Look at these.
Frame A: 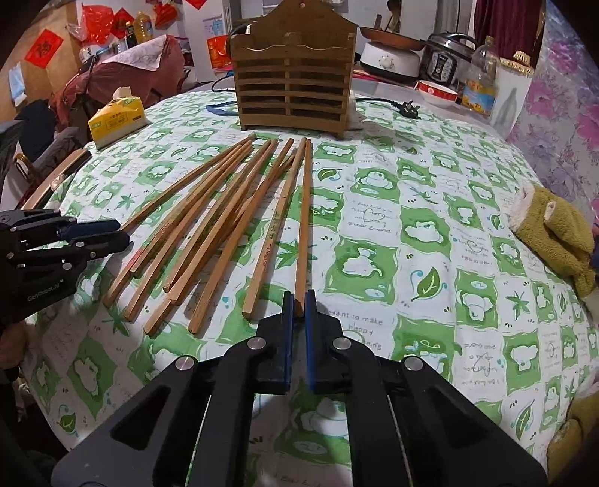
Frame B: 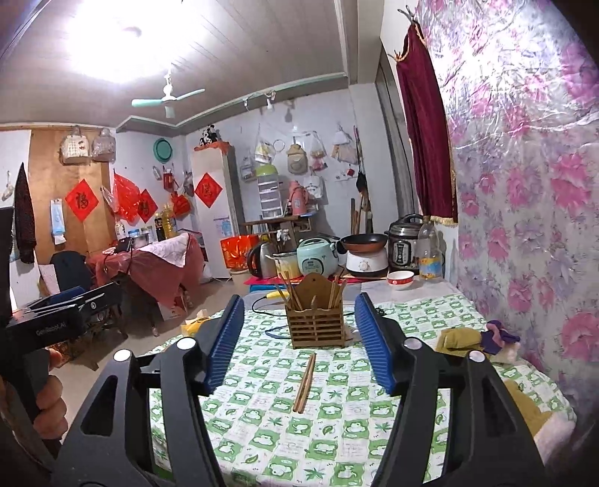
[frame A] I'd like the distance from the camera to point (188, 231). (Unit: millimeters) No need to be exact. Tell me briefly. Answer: About 163 millimetres.
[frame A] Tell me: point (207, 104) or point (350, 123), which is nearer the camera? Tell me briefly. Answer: Point (350, 123), I think.
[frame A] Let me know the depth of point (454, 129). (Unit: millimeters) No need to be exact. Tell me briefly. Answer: Point (454, 129) sits about 336 millimetres away.
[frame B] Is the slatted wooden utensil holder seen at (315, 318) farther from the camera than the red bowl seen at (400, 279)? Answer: Nope
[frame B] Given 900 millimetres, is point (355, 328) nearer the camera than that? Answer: Yep
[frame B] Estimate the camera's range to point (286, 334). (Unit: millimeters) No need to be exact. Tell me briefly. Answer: Close to 670 millimetres.
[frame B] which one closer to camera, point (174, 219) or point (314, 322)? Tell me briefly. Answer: It's point (314, 322).
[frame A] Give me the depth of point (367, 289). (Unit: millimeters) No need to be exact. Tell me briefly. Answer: Close to 132 millimetres.
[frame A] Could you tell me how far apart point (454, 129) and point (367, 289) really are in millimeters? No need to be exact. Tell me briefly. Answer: Around 412 millimetres.
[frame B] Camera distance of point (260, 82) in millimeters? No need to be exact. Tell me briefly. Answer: 2038 millimetres, roughly.
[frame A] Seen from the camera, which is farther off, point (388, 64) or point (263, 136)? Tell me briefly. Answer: Looks like point (388, 64).
